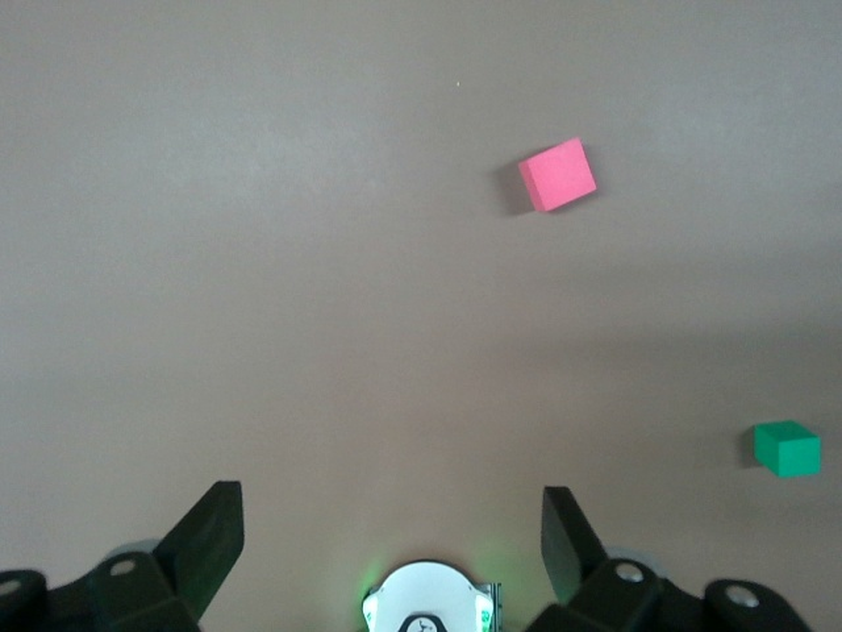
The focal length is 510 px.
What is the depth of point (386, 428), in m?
0.685
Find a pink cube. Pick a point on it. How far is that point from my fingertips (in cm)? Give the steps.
Where the fingertips would meet: at (393, 514), depth ≈ 16.4 cm
Pink cube: at (557, 174), depth ≈ 55.1 cm
Ahead = object depth - fingertip depth = 55.1 - 16.4 = 38.7 cm
Right of the fingertips ≈ 15.3 cm
Down from the fingertips ≈ -22.1 cm
Total distance = √(ahead² + right² + down²) = √(38.7² + 15.3² + (-22.1)²) = 47.1 cm
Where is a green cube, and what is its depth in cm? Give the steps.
Pixel: (787, 448)
Edge pixels: (787, 420), (787, 477)
Span in pixels = 477 - 420 = 57 px
True span ≈ 7.3 cm
Depth = focal length × true span / span in pixels = 510 × 7.3 / 57 = 65.3 cm
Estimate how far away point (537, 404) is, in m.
0.670
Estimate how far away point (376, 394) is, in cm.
67.4
